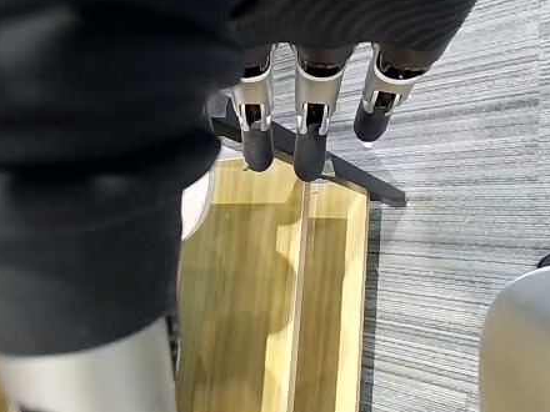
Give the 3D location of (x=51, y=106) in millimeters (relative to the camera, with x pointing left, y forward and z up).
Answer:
(23, 38, 10)

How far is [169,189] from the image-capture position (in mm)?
52

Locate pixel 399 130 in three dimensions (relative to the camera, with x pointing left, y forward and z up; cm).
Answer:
(-20.4, 60.3, 12.4)

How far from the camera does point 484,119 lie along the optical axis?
526mm

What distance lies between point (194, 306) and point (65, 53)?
1.482 ft

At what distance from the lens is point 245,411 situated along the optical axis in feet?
1.323

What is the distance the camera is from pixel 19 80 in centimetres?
3.6

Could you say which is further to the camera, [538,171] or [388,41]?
[538,171]

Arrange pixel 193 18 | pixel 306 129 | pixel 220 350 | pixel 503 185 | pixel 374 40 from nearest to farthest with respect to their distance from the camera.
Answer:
1. pixel 193 18
2. pixel 374 40
3. pixel 306 129
4. pixel 220 350
5. pixel 503 185

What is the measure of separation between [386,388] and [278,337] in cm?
27.4

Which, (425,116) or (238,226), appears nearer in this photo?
(238,226)

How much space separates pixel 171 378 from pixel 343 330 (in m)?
0.496

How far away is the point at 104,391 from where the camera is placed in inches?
2.22

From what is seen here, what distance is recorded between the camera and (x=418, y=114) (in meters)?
0.586

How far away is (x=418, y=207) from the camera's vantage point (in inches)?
22.52

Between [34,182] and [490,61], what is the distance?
24.84 inches

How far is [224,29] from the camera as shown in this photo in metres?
0.051

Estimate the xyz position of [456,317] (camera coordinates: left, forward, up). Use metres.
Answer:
(-0.254, 0.526, -0.156)

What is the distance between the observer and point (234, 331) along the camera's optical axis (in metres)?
0.424

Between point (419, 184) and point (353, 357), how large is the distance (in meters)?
0.273

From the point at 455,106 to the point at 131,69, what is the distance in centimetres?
60.3

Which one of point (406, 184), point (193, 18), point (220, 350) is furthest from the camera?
point (406, 184)

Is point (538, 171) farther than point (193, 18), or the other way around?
point (538, 171)
